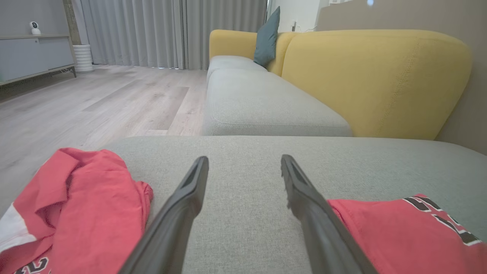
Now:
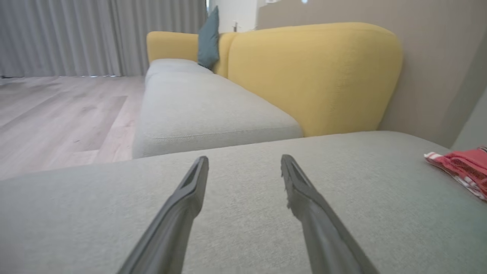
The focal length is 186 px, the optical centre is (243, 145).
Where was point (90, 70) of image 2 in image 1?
[159, 62]
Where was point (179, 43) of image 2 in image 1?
[237, 41]
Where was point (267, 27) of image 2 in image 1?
[326, 29]
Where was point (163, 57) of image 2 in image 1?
[223, 54]
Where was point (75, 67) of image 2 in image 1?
[147, 58]
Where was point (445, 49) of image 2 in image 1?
out of view
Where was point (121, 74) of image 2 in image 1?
[184, 68]
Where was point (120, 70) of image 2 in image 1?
[183, 64]
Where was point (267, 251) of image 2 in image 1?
hidden
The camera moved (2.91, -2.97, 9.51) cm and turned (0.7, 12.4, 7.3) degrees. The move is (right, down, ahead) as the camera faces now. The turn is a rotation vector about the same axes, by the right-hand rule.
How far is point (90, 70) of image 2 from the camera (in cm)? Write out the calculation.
Match in image 1: (159, 62)
Lens distortion: too large to triangulate
Depth by eye ≈ 285.0 cm
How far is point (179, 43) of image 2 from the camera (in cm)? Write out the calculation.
Match in image 1: (237, 41)
Lens distortion: small
With the camera's turn undone = (237, 41) rotated by (-0.7, -12.4, -7.3) degrees = (182, 44)
Parallax in x = 182 - 179 = 3 px, too small to triangulate
Depth by eye ≈ 239.8 cm
